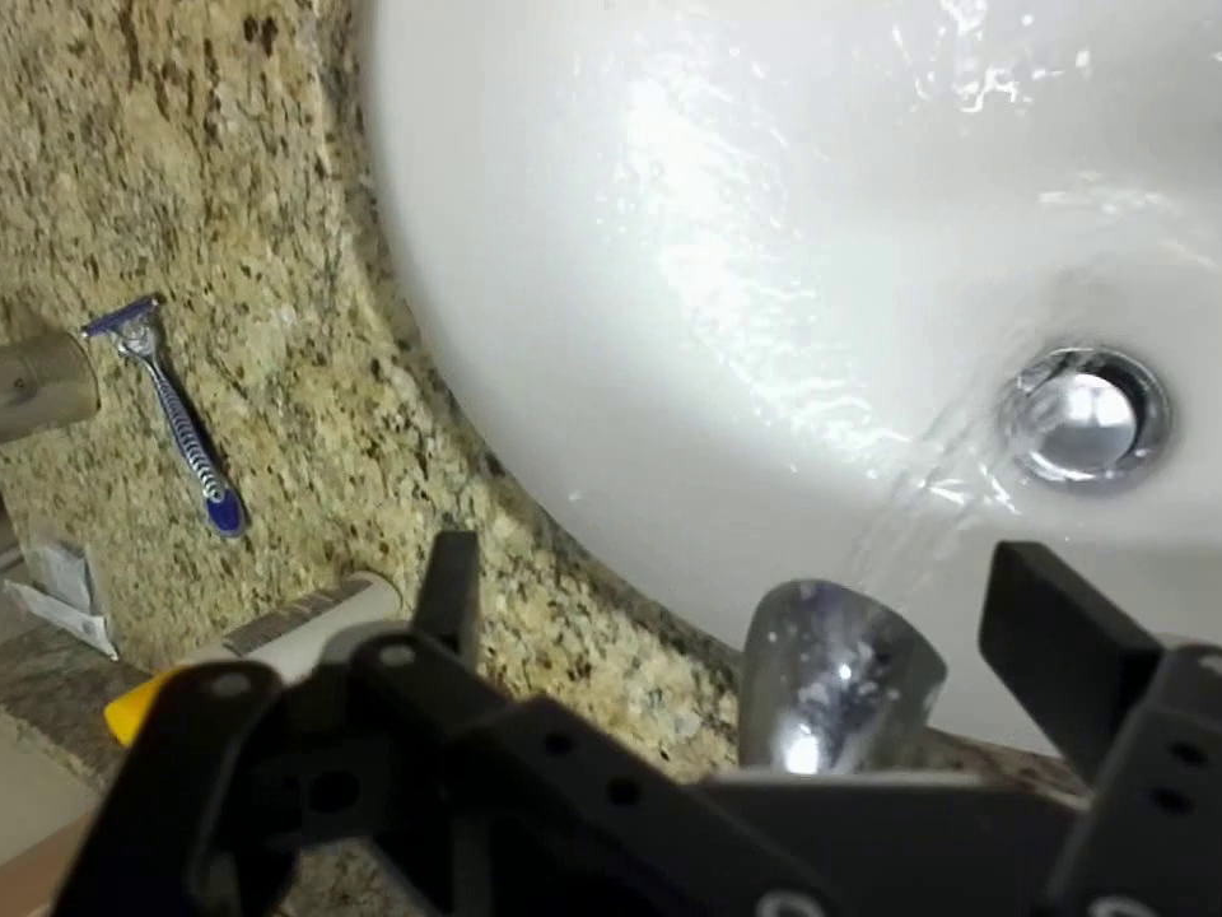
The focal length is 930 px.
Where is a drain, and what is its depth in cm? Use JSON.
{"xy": [1083, 422], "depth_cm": 33.4}
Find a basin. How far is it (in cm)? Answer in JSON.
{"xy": [761, 214], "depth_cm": 35.7}
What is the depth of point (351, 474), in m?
0.394
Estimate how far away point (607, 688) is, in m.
0.326
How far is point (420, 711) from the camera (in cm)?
10.4
